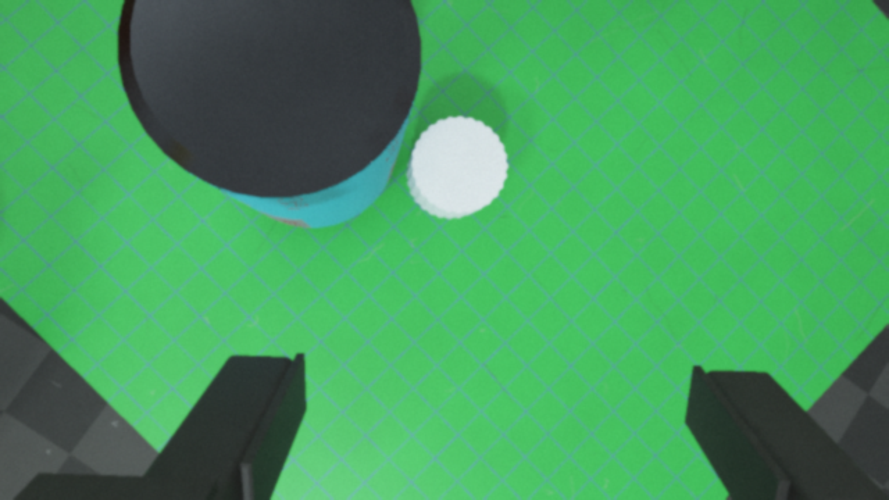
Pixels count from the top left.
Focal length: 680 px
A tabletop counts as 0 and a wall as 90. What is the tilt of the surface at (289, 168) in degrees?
2°.
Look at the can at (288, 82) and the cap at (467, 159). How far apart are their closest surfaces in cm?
0.5cm.
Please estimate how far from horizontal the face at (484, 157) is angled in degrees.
0°.
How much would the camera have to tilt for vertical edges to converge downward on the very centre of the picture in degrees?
7°.
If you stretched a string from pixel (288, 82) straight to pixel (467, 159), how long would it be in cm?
10.8cm.
